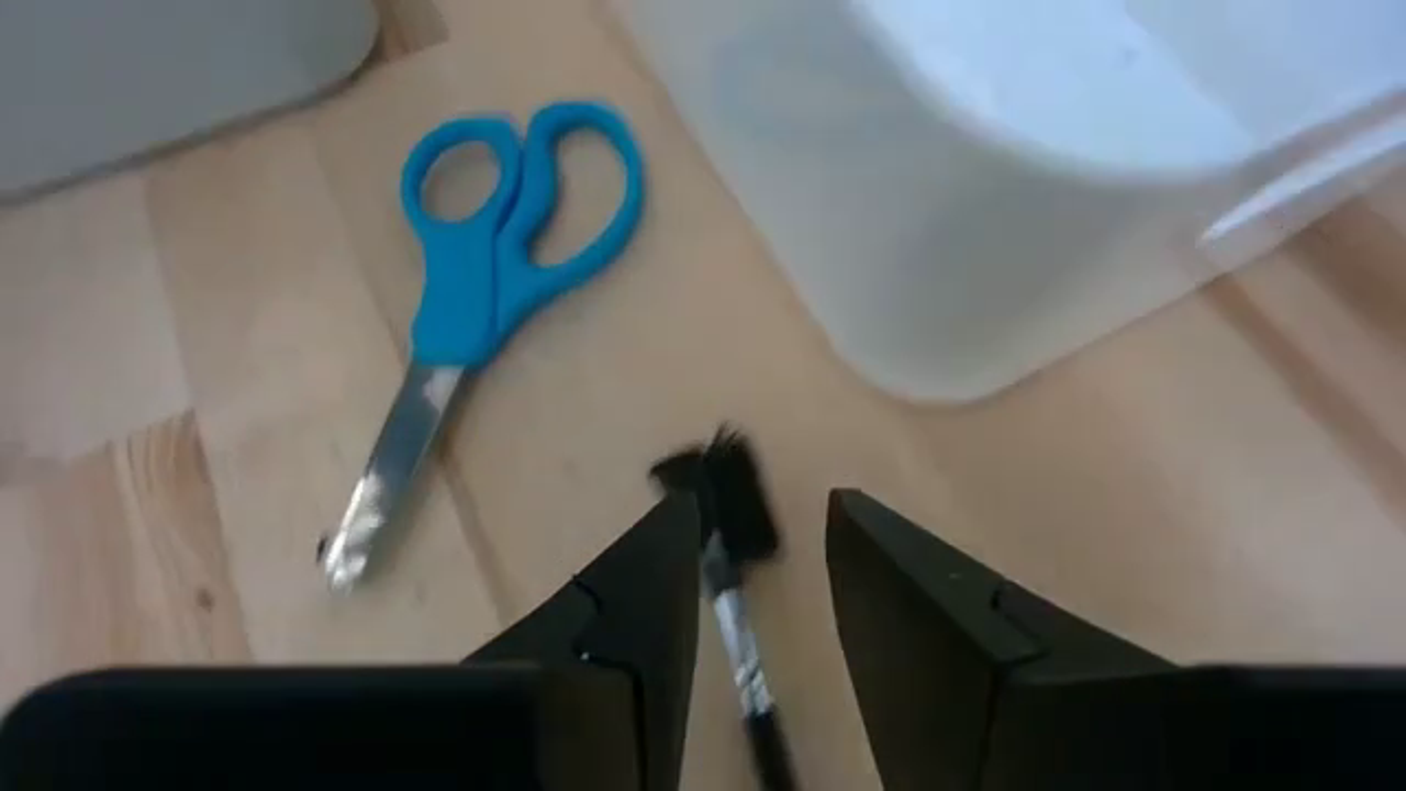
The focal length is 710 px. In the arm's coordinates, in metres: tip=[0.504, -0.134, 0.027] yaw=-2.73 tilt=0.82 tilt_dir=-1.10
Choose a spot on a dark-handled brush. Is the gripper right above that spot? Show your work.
Dark-handled brush: at (730, 576)
Where the gripper would land: (771, 575)
Offset right in the image ≈ -0.008 m
Offset up in the image ≈ -0.001 m
Image right, in the arm's axes = (cos(yaw), sin(yaw)) = (cos(-2.73), sin(-2.73)) = (-0.916, -0.400)
Image up, in the arm's axes = (-sin(yaw), cos(yaw)) = (0.400, -0.916)
Move = offset right * image right + offset up * image up = -0.008 * (-0.916, -0.400) + (-0.001) * (0.400, -0.916) = (0.007, 0.004) m
New position = tip + move = (0.504, -0.134) + (0.007, 0.004) = (0.511, -0.130) m
Length of the move = sqrt(0.007^2 + 0.004^2) = 0.008 m
Lined up (within 0.02 m)? 0.008 < 0.02, so yes
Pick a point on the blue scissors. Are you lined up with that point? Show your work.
Blue scissors: at (473, 253)
Where the gripper would land: (771, 575)
Offset right in the image ≈ -0.065 m
Offset up in the image ≈ 0.070 m
Image right, in the arm's axes = (cos(yaw), sin(yaw)) = (cos(-2.73), sin(-2.73)) = (-0.916, -0.400)
Image up, in the arm's axes = (-sin(yaw), cos(yaw)) = (0.400, -0.916)
Move = offset right * image right + offset up * image up = -0.065 * (-0.916, -0.400) + 0.070 * (0.400, -0.916) = (0.088, -0.038) m
New position = tip + move = (0.504, -0.134) + (0.088, -0.038) = (0.592, -0.172) m
Length of the move = sqrt(0.088^2 + (-0.038)^2) = 0.096 m
Lined up (within 0.02 m)? 0.096 >= 0.02, so no
